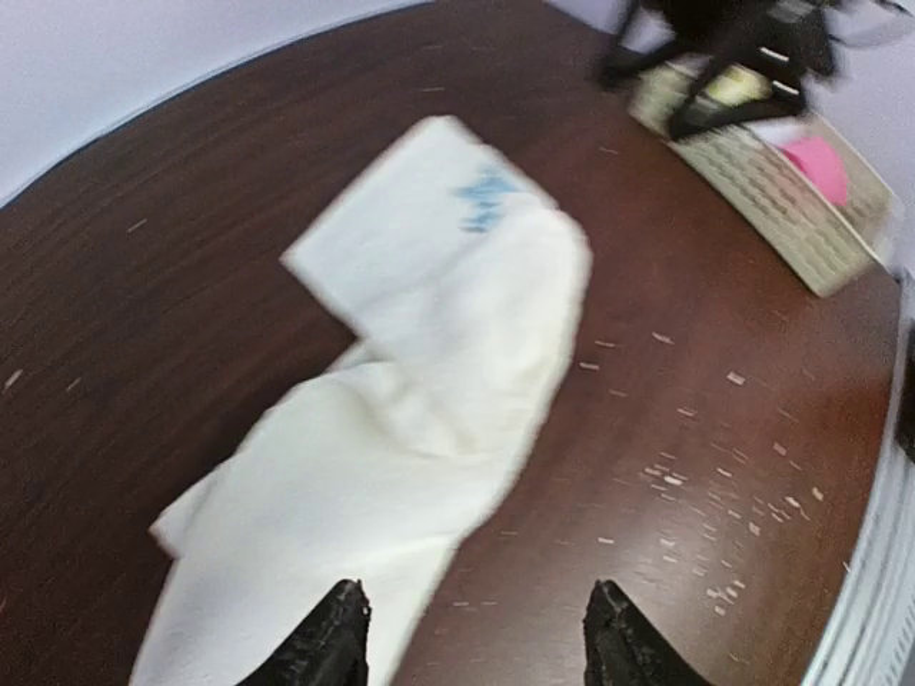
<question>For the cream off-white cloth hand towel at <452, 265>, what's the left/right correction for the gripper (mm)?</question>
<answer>With respect to the gripper tips, the lateral displacement of the cream off-white cloth hand towel at <452, 265> is 14 mm to the left.</answer>
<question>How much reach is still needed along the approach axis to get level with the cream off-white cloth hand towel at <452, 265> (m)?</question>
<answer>The approach depth from the fingertips to the cream off-white cloth hand towel at <452, 265> is about 0.227 m.</answer>
